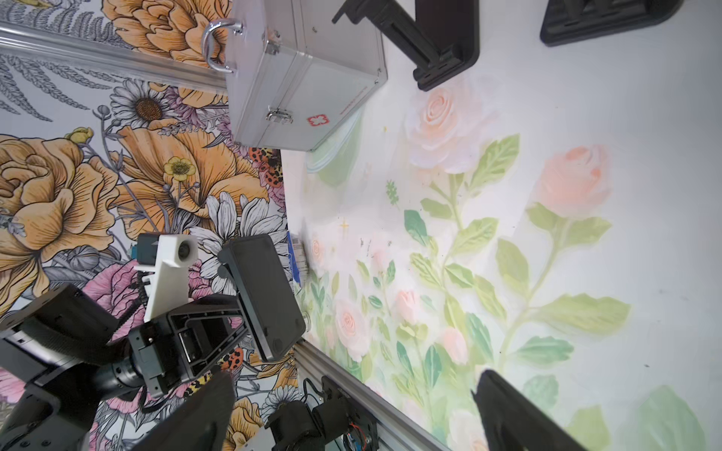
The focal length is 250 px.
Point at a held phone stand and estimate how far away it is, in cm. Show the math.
Pixel: (265, 296)
Endpoints: (237, 238), (286, 352)
Size in pixels = sqrt((286 - 237)**2 + (352 - 238)**2) = 124 px
Physical size ~ 11.0 cm
Distance = focal length * physical size / size in pixels = 250 * 11.0 / 124 = 22.2 cm
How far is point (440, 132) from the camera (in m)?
0.286
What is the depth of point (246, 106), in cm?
35.6
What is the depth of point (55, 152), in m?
0.524
